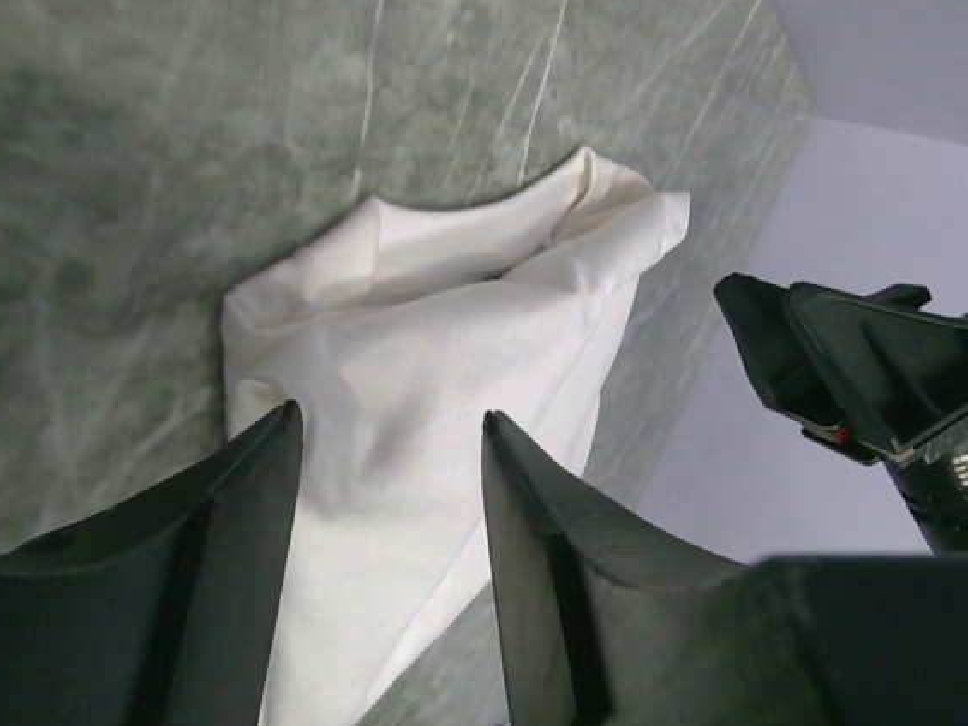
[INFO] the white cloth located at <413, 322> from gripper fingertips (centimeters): 5.3
